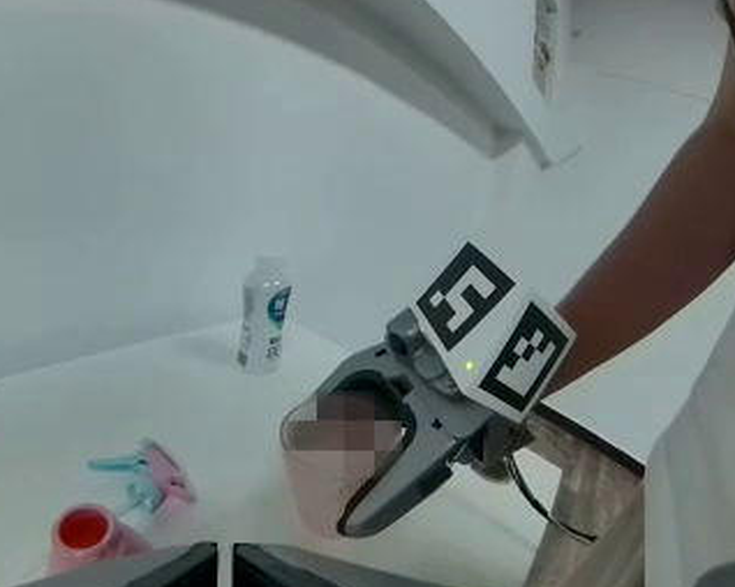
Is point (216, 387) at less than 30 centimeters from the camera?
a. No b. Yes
a. No
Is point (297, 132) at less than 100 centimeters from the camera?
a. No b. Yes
b. Yes
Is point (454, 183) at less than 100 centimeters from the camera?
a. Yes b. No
b. No
